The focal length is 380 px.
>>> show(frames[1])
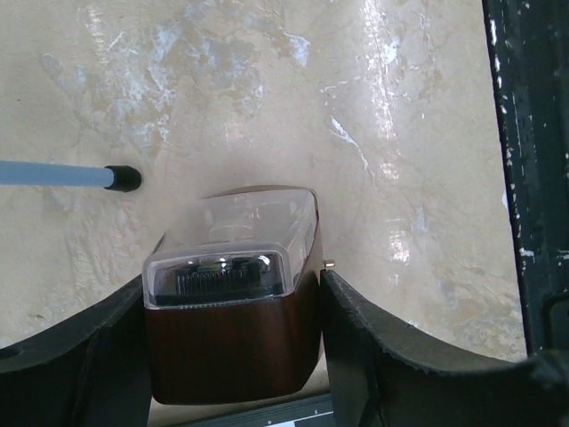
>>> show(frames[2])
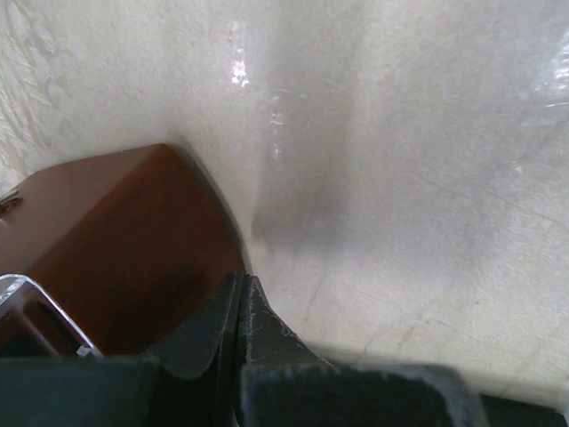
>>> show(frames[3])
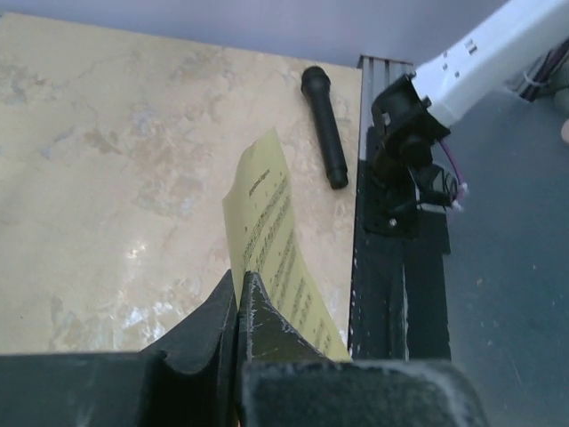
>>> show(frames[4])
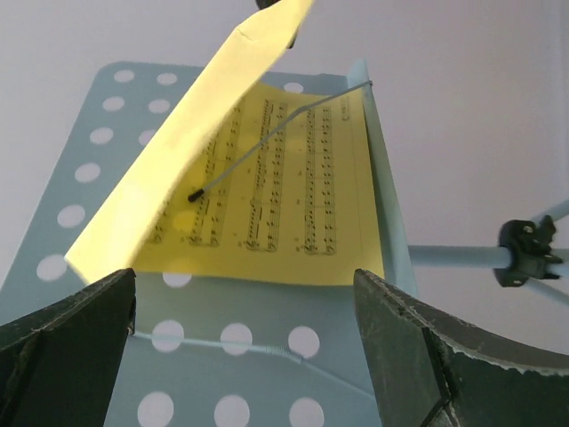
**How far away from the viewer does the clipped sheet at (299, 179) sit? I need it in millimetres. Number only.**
322

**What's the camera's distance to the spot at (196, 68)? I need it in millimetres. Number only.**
399

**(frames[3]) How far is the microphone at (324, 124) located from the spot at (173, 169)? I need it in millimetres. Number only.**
234

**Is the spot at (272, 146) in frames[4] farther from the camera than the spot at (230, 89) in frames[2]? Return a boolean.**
true

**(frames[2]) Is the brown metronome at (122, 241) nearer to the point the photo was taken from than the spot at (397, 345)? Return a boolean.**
true

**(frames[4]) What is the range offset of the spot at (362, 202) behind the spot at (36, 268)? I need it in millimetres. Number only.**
53

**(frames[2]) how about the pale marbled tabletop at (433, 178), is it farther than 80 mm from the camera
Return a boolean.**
true

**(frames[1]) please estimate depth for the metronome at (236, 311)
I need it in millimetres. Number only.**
104

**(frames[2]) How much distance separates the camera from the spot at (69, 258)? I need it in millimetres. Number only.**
104

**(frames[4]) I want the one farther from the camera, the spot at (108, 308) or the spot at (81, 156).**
spot at (81, 156)

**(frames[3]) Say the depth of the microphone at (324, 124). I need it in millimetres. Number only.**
584

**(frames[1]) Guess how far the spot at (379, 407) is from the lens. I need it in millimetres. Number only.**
79

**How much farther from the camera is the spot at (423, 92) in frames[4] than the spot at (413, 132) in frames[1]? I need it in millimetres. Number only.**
375

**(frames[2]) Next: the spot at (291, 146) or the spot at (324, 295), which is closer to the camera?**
spot at (291, 146)

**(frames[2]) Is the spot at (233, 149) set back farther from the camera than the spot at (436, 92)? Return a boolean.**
true

